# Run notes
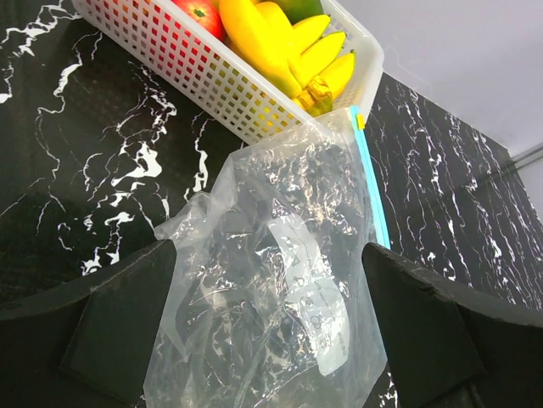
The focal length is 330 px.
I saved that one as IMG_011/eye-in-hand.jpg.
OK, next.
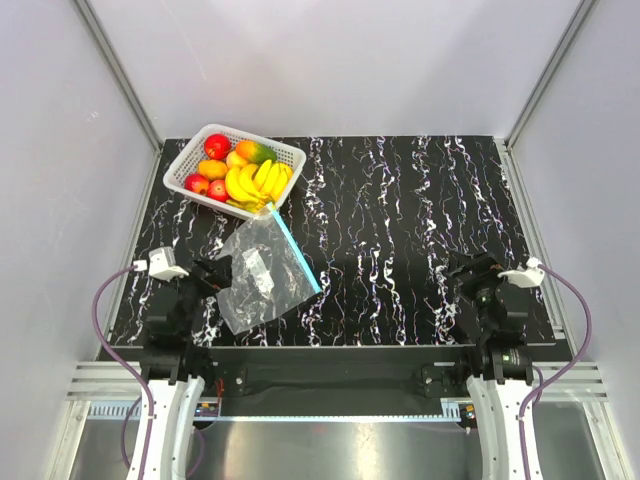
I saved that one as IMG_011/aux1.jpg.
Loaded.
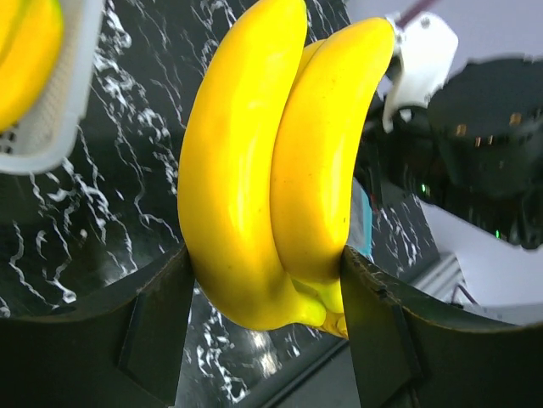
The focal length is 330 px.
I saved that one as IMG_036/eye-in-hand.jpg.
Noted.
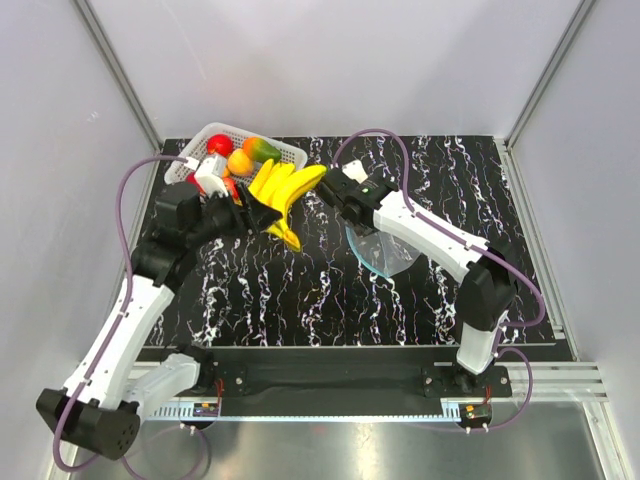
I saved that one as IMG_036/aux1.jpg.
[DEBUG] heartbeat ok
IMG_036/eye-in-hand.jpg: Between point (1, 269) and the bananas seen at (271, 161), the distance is 322 mm.
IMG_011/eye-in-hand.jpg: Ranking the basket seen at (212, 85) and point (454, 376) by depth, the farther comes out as the basket seen at (212, 85).
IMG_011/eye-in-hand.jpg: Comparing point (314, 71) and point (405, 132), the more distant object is point (405, 132).
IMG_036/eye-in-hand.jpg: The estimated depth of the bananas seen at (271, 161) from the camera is 133 mm.
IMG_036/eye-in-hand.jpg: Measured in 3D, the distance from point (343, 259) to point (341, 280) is 10 mm.
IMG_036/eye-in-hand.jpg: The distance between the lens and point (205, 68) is 508 mm.
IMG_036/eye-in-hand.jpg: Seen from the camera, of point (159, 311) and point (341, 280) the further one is point (341, 280).
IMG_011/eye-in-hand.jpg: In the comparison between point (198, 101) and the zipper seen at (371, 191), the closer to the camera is the zipper seen at (371, 191).
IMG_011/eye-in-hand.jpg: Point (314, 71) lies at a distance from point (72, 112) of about 256 mm.
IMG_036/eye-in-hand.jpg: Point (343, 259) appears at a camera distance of 137 mm.
